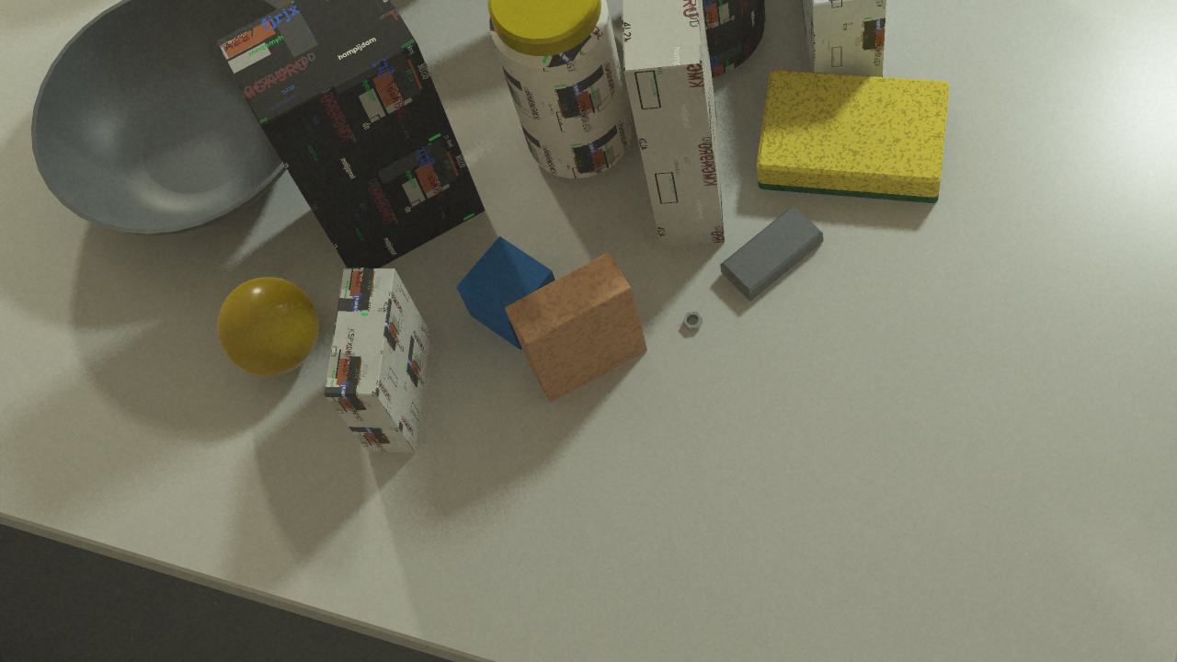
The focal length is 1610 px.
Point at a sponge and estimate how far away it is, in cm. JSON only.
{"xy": [853, 136], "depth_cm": 91.9}
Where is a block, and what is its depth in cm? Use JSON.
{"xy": [501, 286], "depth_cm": 89.7}
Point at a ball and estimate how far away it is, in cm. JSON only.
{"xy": [268, 326], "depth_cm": 89.0}
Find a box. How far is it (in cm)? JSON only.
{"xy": [355, 124], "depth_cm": 83.3}
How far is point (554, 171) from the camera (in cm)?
95.6
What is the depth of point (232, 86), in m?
1.020
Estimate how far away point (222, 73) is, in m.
1.024
